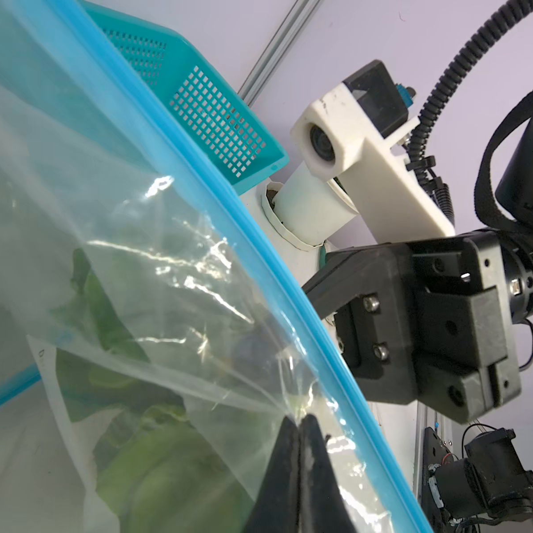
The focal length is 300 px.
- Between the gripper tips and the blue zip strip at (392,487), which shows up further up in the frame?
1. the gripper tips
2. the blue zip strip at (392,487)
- 1
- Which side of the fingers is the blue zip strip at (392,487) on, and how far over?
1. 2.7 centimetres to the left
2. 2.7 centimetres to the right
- 2
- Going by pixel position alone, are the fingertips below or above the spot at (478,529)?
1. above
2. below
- 1
